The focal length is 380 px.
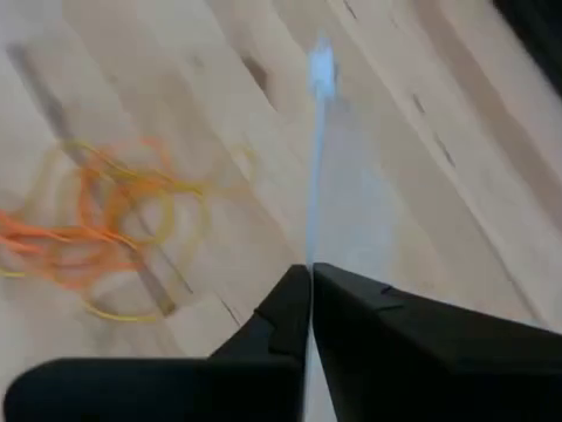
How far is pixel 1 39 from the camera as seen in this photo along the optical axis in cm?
23.1

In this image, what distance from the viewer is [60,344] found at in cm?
20.4

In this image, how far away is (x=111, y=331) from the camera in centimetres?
21.0

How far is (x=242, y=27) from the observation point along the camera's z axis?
0.889 feet

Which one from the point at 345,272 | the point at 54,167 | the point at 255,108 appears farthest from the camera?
the point at 255,108

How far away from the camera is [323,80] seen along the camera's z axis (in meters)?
0.275

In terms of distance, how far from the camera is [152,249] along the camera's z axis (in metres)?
0.225

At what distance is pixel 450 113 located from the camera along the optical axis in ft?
0.971

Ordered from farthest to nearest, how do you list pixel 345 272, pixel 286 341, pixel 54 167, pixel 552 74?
1. pixel 552 74
2. pixel 54 167
3. pixel 345 272
4. pixel 286 341

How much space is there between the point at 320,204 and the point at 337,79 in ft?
0.317

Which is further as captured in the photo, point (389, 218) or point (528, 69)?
point (528, 69)

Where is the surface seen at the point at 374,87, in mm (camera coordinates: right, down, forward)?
(70, -92, 285)

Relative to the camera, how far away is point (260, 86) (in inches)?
10.40

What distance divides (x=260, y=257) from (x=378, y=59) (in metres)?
0.178

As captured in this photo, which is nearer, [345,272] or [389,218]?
[345,272]

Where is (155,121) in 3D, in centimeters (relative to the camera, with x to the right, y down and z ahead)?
(-8.1, -5.8, 24.2)

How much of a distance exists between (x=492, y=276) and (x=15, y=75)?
0.344 meters

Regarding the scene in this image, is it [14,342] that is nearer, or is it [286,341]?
[286,341]

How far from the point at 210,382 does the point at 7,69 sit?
0.273 m

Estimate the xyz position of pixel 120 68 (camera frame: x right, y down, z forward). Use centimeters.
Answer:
(-10.5, -9.3, 24.4)

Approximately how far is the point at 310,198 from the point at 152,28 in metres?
0.158

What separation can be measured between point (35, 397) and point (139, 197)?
0.205 meters

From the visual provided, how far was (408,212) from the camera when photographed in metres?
0.269
